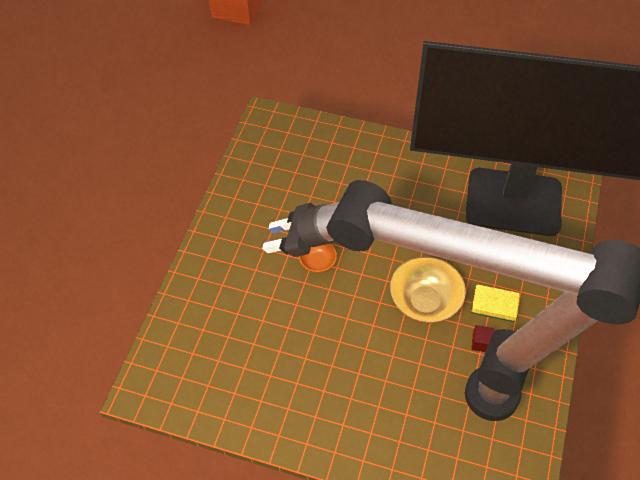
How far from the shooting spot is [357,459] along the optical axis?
1.534 m

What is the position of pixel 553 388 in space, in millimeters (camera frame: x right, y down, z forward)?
(479, 305, 1608)

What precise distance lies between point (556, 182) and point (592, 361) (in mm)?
954

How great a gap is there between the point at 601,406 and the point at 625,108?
1281 mm

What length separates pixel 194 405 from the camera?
5.249 feet

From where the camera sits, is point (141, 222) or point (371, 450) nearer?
point (371, 450)

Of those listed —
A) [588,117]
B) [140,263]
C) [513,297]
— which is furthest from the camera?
[140,263]

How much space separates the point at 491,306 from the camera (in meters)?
1.685

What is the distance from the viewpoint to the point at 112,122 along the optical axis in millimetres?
3198

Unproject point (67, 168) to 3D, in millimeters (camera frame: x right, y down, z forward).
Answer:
(-989, -280, 3071)

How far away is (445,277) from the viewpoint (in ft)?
5.674

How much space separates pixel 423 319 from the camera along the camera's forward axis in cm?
168.0

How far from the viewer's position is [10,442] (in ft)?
8.115

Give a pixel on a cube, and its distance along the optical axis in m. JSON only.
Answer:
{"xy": [481, 338], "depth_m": 1.628}

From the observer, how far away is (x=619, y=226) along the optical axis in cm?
288.5

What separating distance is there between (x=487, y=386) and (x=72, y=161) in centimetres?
215.0

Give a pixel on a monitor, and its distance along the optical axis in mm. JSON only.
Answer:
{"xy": [526, 126], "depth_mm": 1639}

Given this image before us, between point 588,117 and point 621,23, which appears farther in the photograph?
point 621,23

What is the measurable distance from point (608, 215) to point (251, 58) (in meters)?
1.604
